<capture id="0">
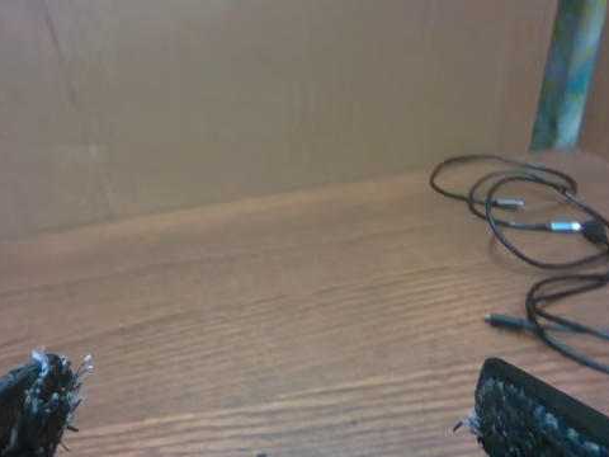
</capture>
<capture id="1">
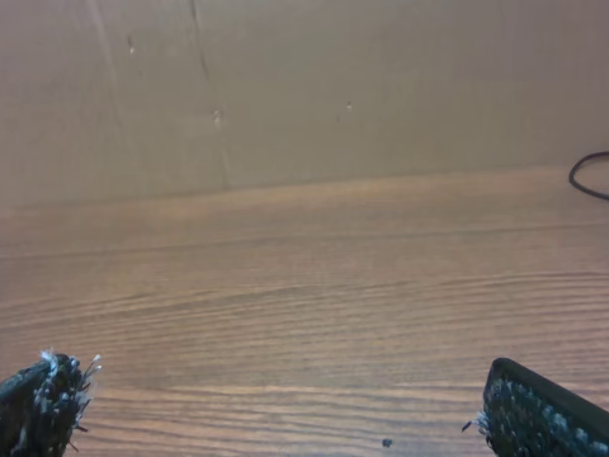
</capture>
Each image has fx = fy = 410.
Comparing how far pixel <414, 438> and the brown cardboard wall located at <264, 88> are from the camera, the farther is the brown cardboard wall located at <264, 88>.
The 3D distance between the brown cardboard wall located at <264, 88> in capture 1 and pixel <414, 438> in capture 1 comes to 47 cm.
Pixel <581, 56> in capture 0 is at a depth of 65 cm.
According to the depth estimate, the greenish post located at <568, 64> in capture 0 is 67 cm from the camera.
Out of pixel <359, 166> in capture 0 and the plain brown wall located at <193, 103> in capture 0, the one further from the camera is pixel <359, 166> in capture 0.
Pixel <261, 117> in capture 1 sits 60 cm from the camera.
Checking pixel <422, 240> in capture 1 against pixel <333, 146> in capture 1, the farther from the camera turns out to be pixel <333, 146> in capture 1.
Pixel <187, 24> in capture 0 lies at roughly 52 cm from the camera.
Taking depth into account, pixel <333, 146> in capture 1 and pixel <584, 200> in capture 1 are 32 cm apart.
